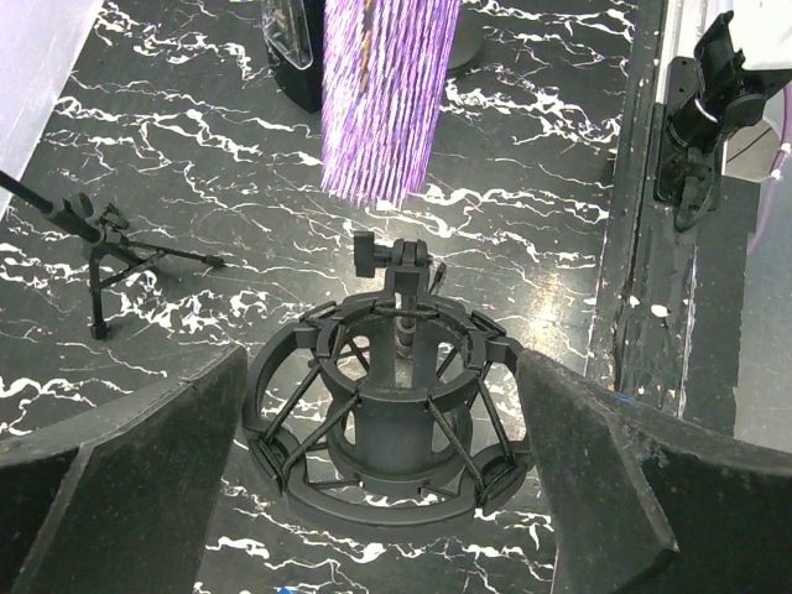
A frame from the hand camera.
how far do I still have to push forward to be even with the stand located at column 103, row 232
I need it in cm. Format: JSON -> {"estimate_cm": 26.5}
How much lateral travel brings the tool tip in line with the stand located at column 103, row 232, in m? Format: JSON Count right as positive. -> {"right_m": -0.272}
